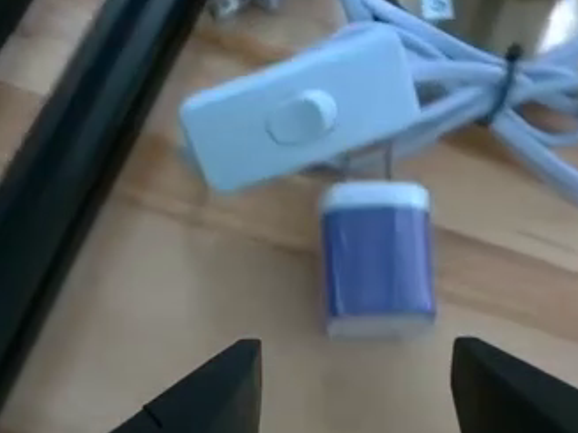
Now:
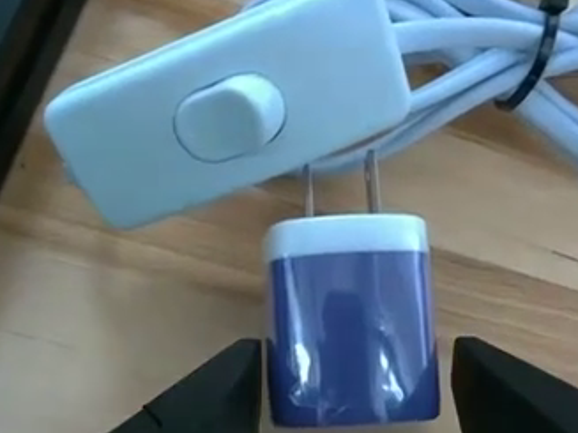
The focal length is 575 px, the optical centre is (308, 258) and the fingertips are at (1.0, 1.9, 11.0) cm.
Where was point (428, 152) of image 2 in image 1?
[430, 159]
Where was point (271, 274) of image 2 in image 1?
[322, 226]
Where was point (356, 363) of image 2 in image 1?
[381, 277]
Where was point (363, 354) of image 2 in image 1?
[385, 273]
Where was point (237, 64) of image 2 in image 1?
[309, 83]
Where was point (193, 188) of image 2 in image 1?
[276, 162]
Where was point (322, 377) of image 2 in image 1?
[360, 283]
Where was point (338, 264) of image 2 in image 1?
[369, 214]
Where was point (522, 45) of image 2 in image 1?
[492, 81]
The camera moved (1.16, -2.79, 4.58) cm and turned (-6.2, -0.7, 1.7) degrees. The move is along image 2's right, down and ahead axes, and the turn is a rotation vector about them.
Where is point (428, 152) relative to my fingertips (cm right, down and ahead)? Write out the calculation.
Match in image 1: (430, 159)
Lens distortion: small
With the camera's turn undone = (430, 159) rotated by (6.2, 0.7, -1.7) degrees = (437, 89)
Disparity in y = 89 - 152 = -63 px
Pixels from centre = 89 - 258 = -169 px
Depth = (focal length * move down - pixels from centre * move ahead) / disparity = (575 * (-2.79) - (-169) * 4.58) / (-63) = (-1604.25 - (-774.02)) / (-63) = -830.23 / (-63) = 13.2 cm
Right of the camera = (x - centre x) * depth / focal length = (428 - 308) * 13.2 / 575 = 2.8 cm
Down from the camera = (y - centre y) * depth / focal length = (152 - 258) * 13.2 / 575 = -2.4 cm
Offset = (right, down, depth) - fingertips = (2.8, -2.4, 13.2) - (1.0, 1.9, 11.0) = (1.8, -4.3, 2.2) cm
Between the fingers? no
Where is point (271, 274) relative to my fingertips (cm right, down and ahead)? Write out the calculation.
Match in image 1: (322, 226)
Lens distortion: small
With the camera's turn undone = (322, 226) rotated by (6.2, 0.7, -1.7) degrees = (327, 162)
Disparity in y = 162 - 274 = -112 px
Pixels from centre = 162 - 258 = -96 px
Depth = (focal length * move down - pixels from centre * move ahead) / disparity = (575 * (-2.79) - (-96) * 4.58) / (-112) = (-1604.25 - (-439.68)) / (-112) = -1164.57 / (-112) = 10.4 cm
Right of the camera = (x - centre x) * depth / focal length = (271 - 308) * 10.4 / 575 = -0.7 cm
Down from the camera = (y - centre y) * depth / focal length = (274 - 258) * 10.4 / 575 = 0.3 cm
Offset = (right, down, depth) - fingertips = (-0.7, 0.3, 10.4) - (1.0, 1.9, 11.0) = (-1.7, -1.6, -0.6) cm
Between the fingers? maybe
